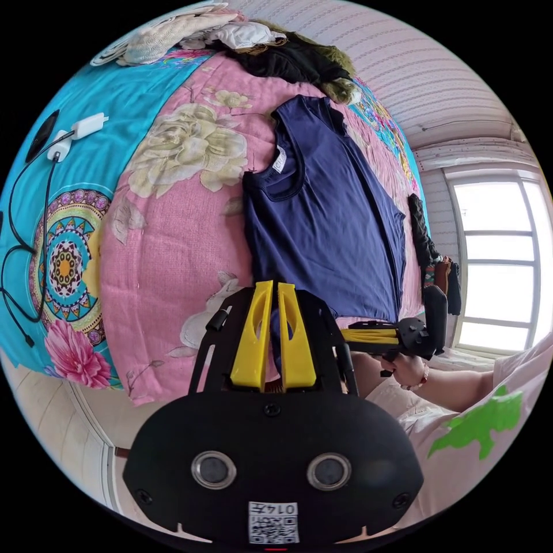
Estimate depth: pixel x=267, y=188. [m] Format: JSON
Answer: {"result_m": 0.215}
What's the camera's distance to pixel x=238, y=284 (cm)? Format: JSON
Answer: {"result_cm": 19.4}
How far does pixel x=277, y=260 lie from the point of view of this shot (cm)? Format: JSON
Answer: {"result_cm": 20.6}
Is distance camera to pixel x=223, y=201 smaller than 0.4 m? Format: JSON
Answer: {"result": true}
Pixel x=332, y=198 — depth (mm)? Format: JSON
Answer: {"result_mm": 291}
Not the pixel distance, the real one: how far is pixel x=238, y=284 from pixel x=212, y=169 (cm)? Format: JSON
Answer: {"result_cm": 15.5}
